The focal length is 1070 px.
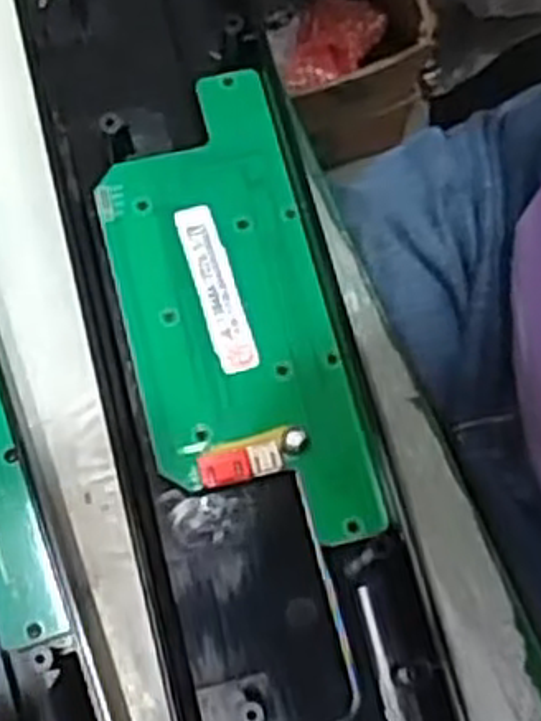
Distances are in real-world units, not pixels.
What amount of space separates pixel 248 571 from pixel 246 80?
141mm

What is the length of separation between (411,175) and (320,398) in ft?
0.848

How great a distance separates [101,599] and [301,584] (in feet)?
0.172

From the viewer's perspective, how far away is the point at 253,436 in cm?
27.8

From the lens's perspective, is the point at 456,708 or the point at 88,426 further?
the point at 88,426

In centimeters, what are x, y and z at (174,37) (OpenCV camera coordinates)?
(-3.0, -9.8, 32.5)

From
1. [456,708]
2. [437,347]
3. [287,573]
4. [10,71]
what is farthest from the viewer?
[437,347]

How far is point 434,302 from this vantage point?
1.537ft

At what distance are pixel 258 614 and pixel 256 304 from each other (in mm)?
83

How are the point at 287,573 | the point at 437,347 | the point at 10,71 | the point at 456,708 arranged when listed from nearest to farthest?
the point at 456,708, the point at 287,573, the point at 10,71, the point at 437,347

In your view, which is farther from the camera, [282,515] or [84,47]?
[84,47]

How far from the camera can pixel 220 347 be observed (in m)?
0.288

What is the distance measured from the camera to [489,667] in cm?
27.8

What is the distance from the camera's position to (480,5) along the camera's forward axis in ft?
3.587

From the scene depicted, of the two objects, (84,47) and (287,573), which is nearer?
(287,573)

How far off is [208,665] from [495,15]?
996mm

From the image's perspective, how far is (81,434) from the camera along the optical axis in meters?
0.290

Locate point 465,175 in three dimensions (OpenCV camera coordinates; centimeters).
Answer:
(8.8, -8.3, 48.6)

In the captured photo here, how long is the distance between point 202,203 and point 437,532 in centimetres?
11.1

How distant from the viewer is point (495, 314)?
18.11 inches

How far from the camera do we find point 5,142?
31.1cm

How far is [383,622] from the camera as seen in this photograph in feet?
0.897

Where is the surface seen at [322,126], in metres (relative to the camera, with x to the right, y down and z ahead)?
(0.052, -0.237, 1.085)
